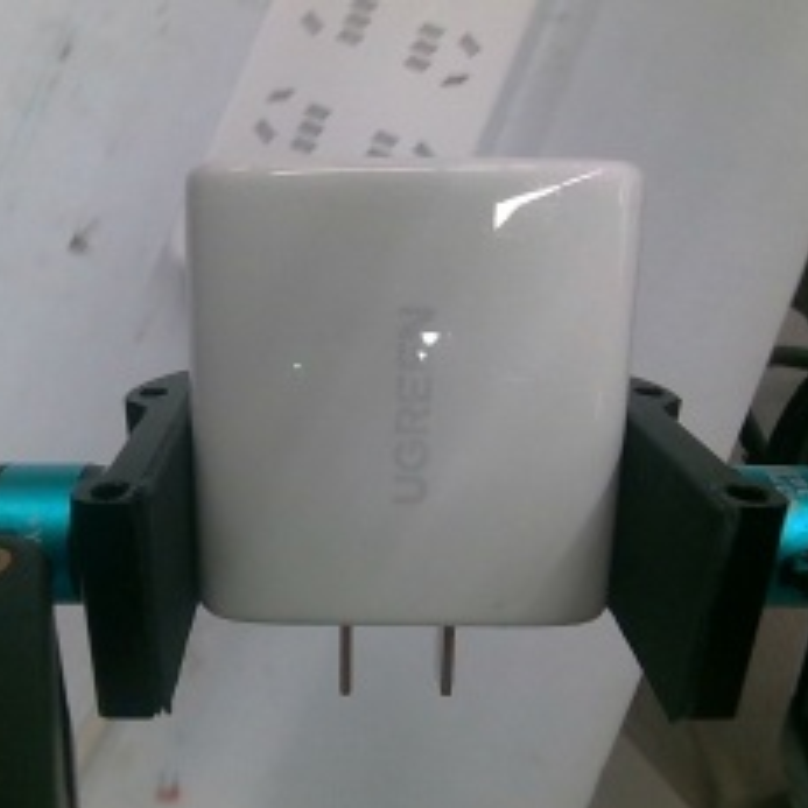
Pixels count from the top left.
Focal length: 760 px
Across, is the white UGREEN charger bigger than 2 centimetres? Yep.
